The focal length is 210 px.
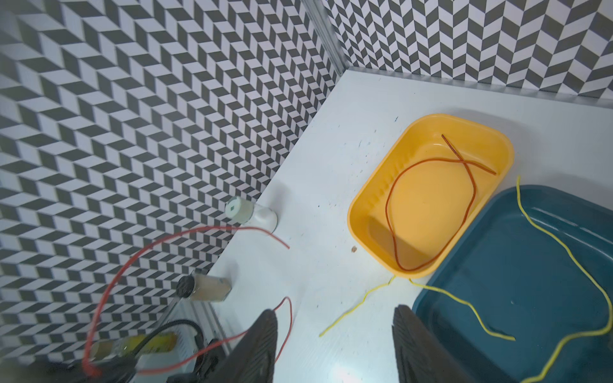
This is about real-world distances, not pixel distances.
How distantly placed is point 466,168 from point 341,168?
26.8cm

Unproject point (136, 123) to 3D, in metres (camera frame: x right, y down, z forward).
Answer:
(-0.376, -0.139, 0.423)

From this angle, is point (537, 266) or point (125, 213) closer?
point (537, 266)

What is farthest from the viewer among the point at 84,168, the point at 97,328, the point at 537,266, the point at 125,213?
the point at 97,328

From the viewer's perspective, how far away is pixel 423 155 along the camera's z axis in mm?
421

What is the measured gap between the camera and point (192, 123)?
48.4 centimetres

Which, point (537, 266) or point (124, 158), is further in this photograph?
point (124, 158)

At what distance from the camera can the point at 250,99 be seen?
21.61 inches

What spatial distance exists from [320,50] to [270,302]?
0.645m

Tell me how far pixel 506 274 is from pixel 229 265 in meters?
0.602

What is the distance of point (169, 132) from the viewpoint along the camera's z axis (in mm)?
463

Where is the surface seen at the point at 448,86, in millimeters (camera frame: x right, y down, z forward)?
(277, -238, 482)

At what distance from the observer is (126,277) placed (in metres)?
0.529

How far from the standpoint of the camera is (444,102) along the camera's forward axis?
46.4 centimetres

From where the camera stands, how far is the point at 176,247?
0.573m

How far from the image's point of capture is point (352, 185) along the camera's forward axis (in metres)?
0.506

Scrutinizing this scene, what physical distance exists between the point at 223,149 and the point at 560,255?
0.659 m
